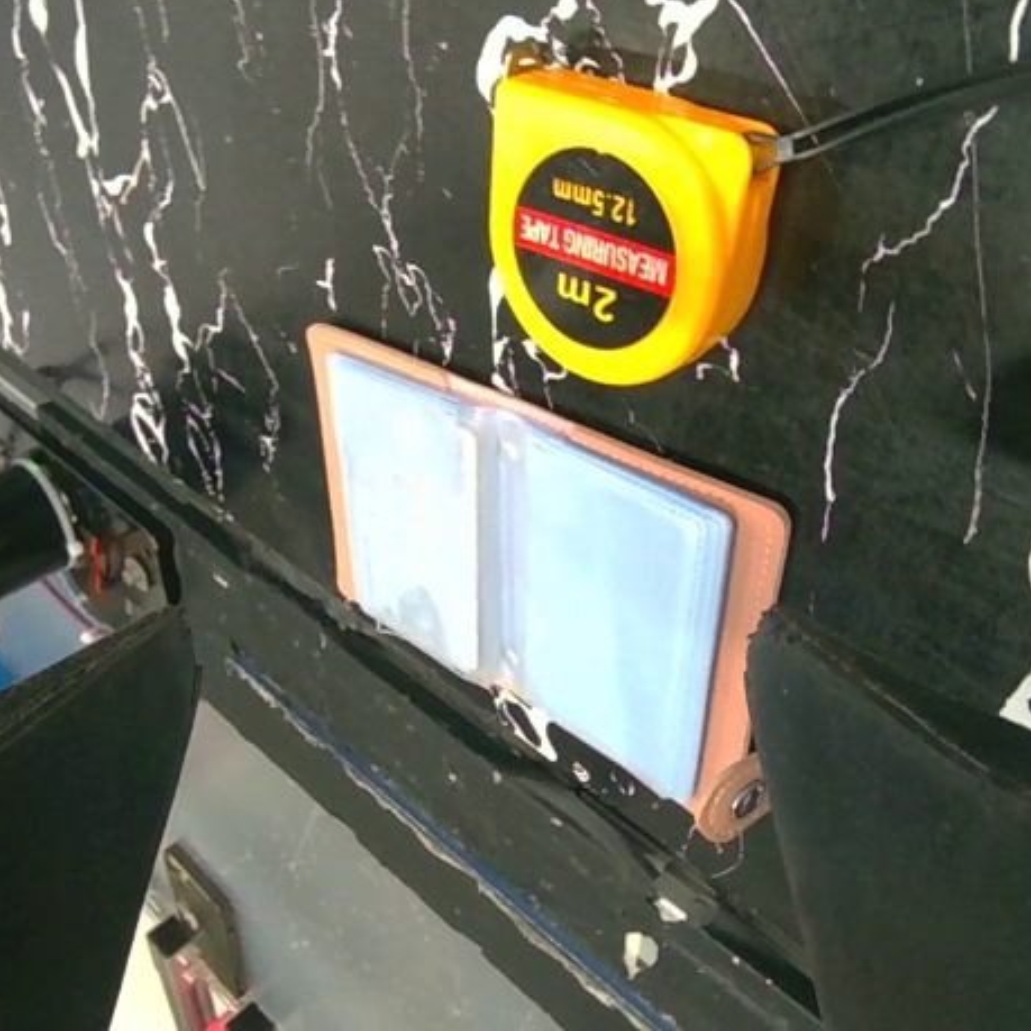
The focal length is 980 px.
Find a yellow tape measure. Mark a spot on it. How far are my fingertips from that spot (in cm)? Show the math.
Where the fingertips would meet: at (467, 627), depth ≈ 14.9 cm
Yellow tape measure: at (634, 194), depth ≈ 17.8 cm
Forward = object depth - fingertip depth = 17.8 - 14.9 = 2.9 cm
Right of the fingertips ≈ 3.0 cm
Down from the fingertips ≈ -7.5 cm
Total distance = sqrt(forward^2 + right^2 + down^2) = sqrt(2.9^2 + 3.0^2 + (-7.5)^2) = 8.6 cm
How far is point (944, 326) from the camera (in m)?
0.170
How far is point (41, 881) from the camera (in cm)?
9.5
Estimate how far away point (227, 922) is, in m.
0.695
